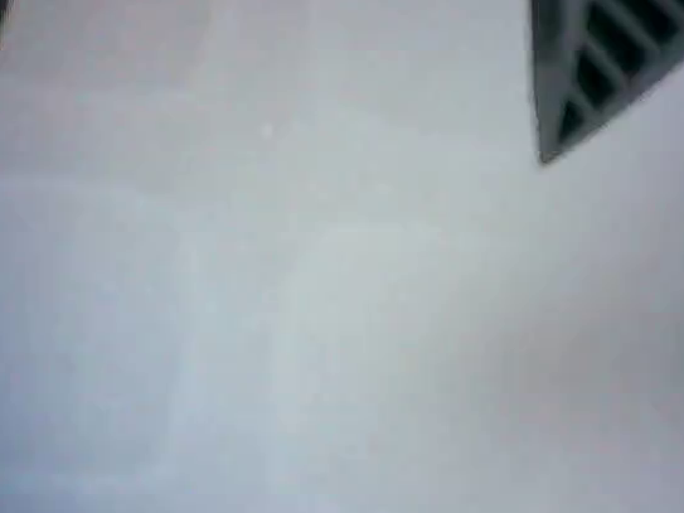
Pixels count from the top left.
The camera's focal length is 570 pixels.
Q: Let me know the depth of the point at (416,407). In inches, please. A rough figure will do.
A: Maybe 9 in.
Q: What's the z-distance of the point at (607,503) from the camera? In inches, please. A rough figure will do.
A: Roughly 8 in.
Q: Depth of the point at (126,424) from the viewer? In inches, please. A rough figure will do.
A: Roughly 9 in.
Q: what depth is the point at (494,232) at
In inches, please. A rough figure will do.
A: Roughly 9 in.
Q: Give me the range from the camera to the point at (449,378). In inches, please. A rough figure will do.
A: It's about 9 in away.
